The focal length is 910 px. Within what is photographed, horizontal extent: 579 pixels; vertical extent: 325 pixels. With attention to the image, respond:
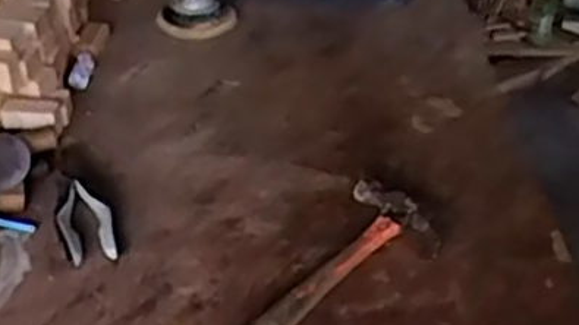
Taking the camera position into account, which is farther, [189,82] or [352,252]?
[189,82]

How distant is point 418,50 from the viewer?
4.199 ft

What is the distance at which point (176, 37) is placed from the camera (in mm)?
1283

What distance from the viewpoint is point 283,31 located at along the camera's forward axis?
1.265 meters

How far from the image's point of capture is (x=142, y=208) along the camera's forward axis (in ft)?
3.245

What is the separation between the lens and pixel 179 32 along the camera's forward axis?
1291mm

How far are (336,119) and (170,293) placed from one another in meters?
0.340

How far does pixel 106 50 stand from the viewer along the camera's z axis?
1.240 meters

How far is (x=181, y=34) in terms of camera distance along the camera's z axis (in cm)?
128.7

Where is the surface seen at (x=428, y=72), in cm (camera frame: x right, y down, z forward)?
(19.0, -12.3, 124.1)

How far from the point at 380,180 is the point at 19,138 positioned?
15.99 inches

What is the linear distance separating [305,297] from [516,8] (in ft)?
5.892

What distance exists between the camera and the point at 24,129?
1.085 m

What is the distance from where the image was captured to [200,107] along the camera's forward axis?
1.173 meters

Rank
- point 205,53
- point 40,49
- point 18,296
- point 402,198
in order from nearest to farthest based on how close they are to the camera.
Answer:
point 18,296
point 402,198
point 40,49
point 205,53

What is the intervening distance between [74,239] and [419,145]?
0.415 meters

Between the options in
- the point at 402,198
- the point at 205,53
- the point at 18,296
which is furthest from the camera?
the point at 205,53

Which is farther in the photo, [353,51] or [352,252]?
[353,51]

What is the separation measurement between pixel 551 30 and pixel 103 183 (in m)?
1.745

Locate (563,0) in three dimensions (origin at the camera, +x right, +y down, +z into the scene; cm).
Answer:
(74.8, -44.2, 247.5)

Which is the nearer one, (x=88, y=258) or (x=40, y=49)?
(x=88, y=258)

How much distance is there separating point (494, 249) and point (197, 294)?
310 millimetres

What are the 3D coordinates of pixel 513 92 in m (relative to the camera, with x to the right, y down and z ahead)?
(0.603, -0.187, 2.434)
